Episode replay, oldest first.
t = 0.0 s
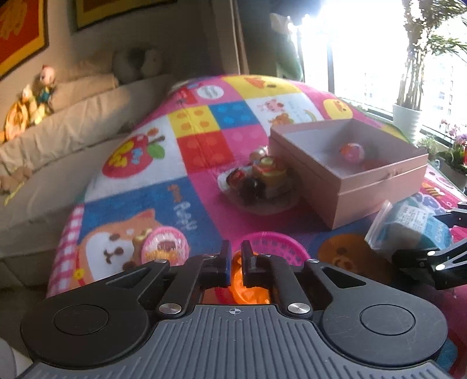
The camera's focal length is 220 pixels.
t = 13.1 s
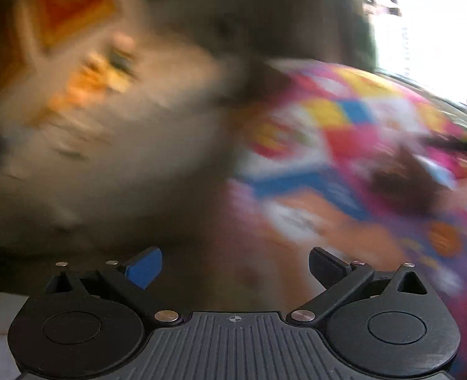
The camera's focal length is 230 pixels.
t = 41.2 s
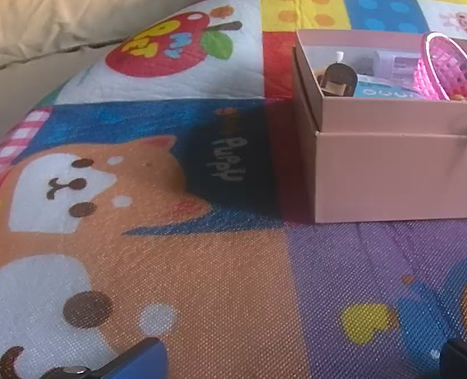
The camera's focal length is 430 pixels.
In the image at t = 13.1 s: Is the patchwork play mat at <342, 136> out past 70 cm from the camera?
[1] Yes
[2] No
[2] No

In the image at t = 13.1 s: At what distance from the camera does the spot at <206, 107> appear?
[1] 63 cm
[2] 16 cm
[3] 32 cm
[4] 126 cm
[4] 126 cm

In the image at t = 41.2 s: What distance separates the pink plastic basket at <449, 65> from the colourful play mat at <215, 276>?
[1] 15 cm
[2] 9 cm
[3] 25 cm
[3] 25 cm

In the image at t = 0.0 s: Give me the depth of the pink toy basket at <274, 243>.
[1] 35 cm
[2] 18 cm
[2] 18 cm

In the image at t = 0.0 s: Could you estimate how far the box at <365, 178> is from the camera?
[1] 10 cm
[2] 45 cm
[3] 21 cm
[3] 21 cm

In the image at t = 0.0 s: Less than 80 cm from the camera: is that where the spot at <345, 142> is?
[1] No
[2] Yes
[2] Yes

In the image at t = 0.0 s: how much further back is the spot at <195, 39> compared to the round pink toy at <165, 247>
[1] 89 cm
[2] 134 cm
[1] 89 cm

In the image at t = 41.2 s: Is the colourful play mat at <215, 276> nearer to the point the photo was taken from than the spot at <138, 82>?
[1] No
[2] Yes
[2] Yes

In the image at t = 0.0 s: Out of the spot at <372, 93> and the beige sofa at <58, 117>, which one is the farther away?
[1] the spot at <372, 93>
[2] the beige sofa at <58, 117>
[1] the spot at <372, 93>

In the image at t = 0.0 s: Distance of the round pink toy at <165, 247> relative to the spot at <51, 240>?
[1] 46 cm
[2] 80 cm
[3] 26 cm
[2] 80 cm

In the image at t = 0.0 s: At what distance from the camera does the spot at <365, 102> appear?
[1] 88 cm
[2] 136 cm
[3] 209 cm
[3] 209 cm

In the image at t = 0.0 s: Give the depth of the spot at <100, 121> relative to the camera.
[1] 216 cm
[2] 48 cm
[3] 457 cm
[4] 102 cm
[4] 102 cm

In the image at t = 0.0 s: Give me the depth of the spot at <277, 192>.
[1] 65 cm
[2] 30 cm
[2] 30 cm

